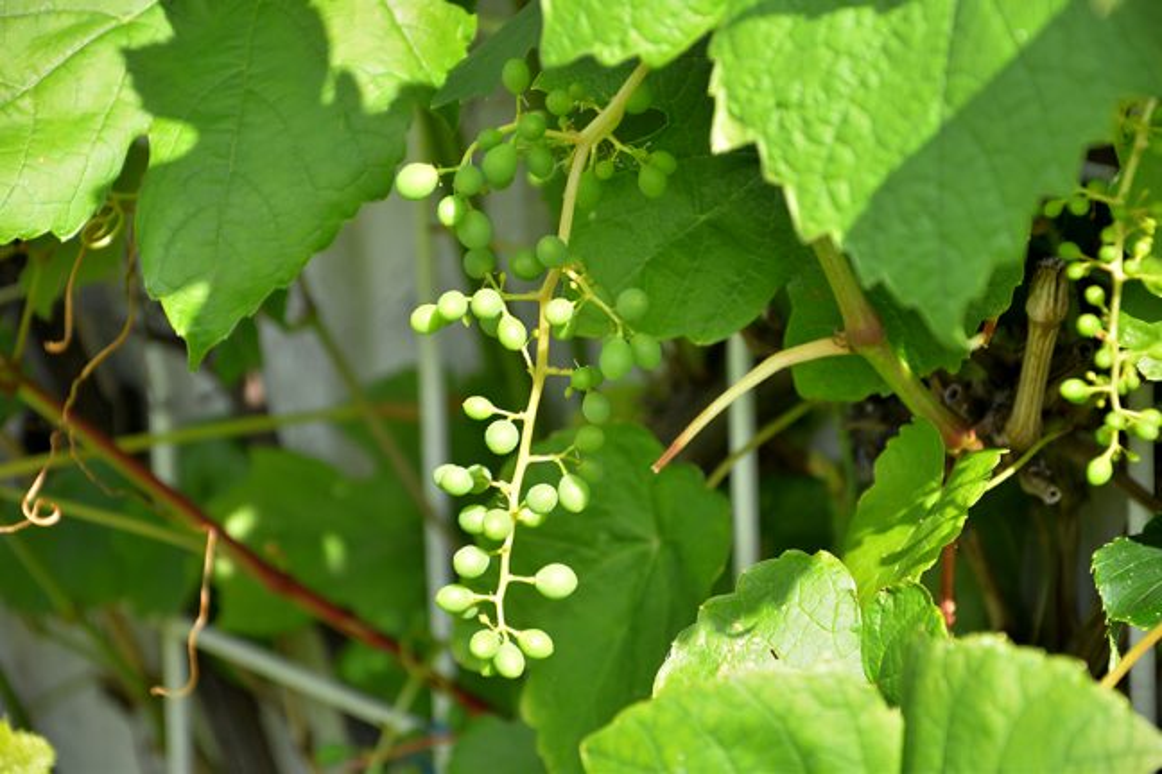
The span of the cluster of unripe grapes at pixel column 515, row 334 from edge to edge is 2.3 inches.
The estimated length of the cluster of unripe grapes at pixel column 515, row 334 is 5.7 inches.
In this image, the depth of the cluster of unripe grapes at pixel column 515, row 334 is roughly 22.3 inches.
